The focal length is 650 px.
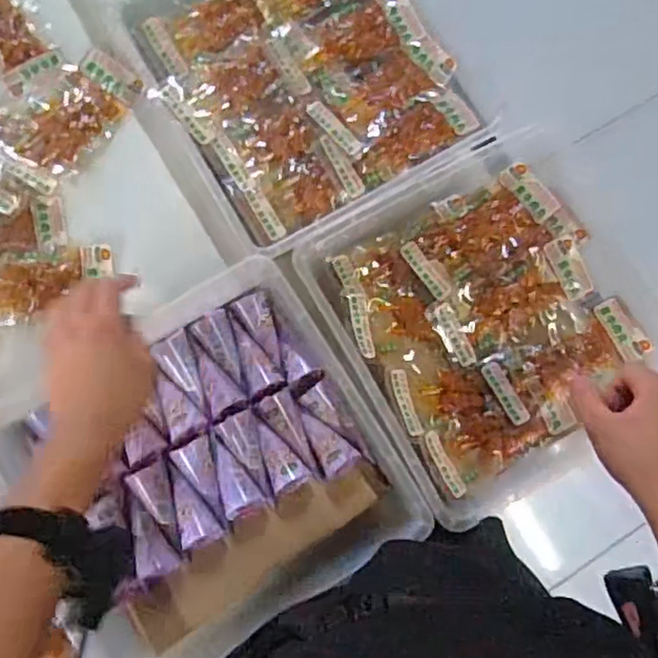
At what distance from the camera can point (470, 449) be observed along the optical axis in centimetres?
63.0

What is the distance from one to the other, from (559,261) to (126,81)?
47.1cm

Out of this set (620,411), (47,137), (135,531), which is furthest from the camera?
(47,137)

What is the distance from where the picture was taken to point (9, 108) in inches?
25.19

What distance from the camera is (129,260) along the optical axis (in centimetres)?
64.4

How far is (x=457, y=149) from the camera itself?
0.630 metres

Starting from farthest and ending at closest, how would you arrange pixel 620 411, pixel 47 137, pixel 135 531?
pixel 47 137 → pixel 135 531 → pixel 620 411

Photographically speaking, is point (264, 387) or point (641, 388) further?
point (264, 387)

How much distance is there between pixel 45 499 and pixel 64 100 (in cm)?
41.0

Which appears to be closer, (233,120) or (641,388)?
(641,388)

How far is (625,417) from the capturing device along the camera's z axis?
496 millimetres

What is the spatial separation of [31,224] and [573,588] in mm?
583

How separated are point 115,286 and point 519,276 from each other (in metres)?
0.386

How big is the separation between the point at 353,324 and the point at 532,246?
197 millimetres

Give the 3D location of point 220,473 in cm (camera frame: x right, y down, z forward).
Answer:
(-9.9, 13.2, 59.1)

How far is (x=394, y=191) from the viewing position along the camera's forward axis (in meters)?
0.618

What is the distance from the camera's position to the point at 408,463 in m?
0.580

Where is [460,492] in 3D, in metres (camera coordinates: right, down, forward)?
(0.125, 0.155, 0.612)

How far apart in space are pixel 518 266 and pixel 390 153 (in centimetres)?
17.1

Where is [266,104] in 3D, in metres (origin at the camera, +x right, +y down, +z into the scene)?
(-0.060, -0.216, 0.625)

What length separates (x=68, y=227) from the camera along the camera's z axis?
0.634 m

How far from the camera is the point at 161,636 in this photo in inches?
22.47

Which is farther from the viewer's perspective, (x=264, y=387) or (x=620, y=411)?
(x=264, y=387)
